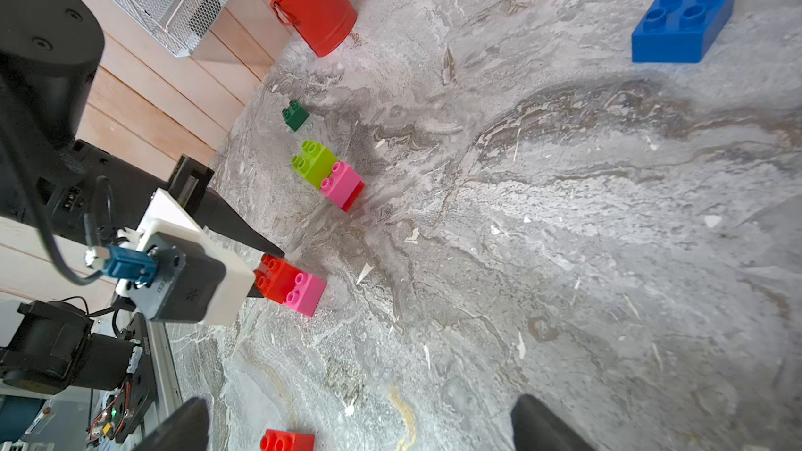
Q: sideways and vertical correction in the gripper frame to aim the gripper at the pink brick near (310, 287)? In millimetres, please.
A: The in-plane displacement from the gripper axis to the pink brick near (310, 287) amounts to 48 millimetres to the left and 74 millimetres down.
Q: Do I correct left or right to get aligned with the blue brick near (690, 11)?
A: The blue brick near (690, 11)? right.
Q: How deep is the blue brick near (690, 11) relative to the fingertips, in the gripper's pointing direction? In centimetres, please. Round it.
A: About 14 centimetres.
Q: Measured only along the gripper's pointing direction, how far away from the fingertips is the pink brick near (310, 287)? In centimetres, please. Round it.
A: About 17 centimetres.
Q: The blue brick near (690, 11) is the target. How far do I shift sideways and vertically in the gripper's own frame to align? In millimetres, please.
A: Move 175 millimetres to the right and 112 millimetres up.
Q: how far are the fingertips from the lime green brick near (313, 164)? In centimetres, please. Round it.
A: 22 centimetres, roughly.
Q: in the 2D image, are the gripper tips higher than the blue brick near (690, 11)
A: No.
